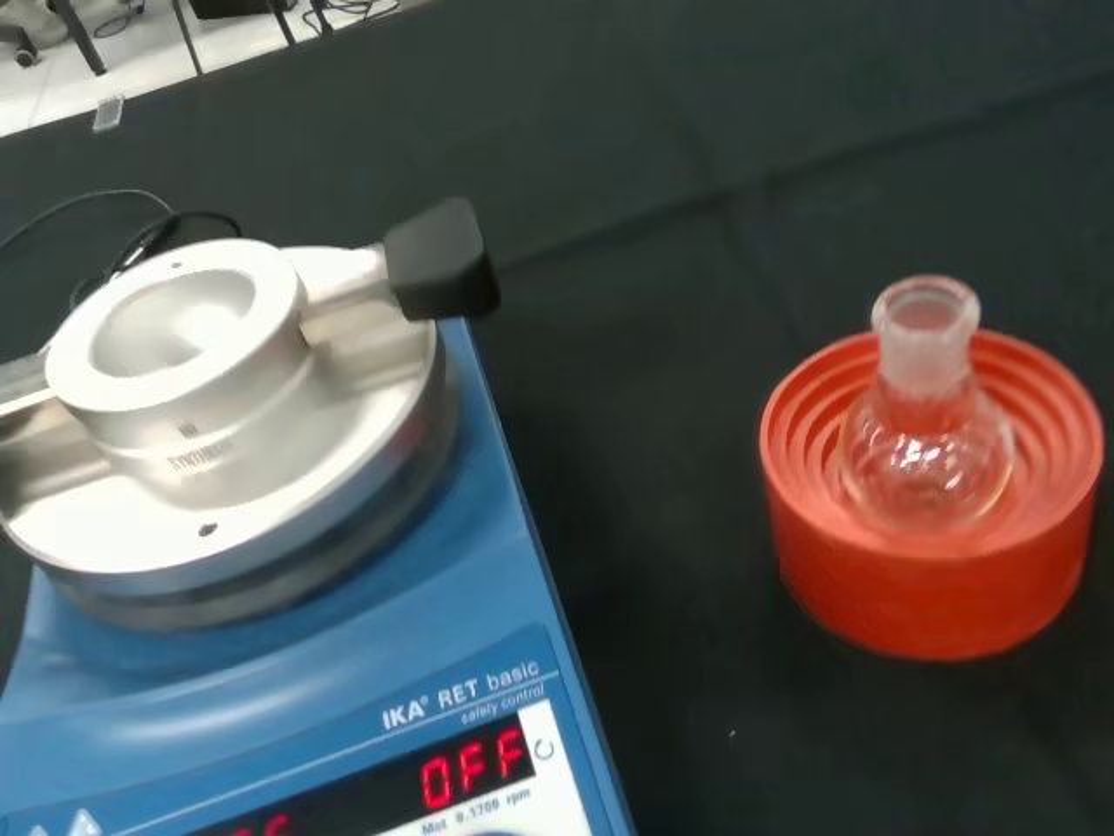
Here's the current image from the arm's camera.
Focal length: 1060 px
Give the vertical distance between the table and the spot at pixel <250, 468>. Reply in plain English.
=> Measured up from the table, the spot at pixel <250, 468> is at 9.0cm.
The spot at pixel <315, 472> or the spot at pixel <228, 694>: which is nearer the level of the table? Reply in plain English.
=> Of the spot at pixel <315, 472> and the spot at pixel <228, 694>, the spot at pixel <228, 694> is lower.
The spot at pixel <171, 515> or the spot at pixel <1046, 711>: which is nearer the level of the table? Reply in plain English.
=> The one that's lower is the spot at pixel <1046, 711>.
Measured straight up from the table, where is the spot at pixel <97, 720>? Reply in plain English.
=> Relative to the table, the height of the spot at pixel <97, 720> is 5.6cm.
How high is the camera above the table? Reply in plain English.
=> The camera is 28.5cm above the table.
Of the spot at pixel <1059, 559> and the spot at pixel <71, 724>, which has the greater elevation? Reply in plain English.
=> Of the spot at pixel <1059, 559> and the spot at pixel <71, 724>, the spot at pixel <71, 724> is higher.
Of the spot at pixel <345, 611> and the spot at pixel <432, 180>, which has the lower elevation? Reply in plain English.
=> Of the spot at pixel <345, 611> and the spot at pixel <432, 180>, the spot at pixel <432, 180> is lower.
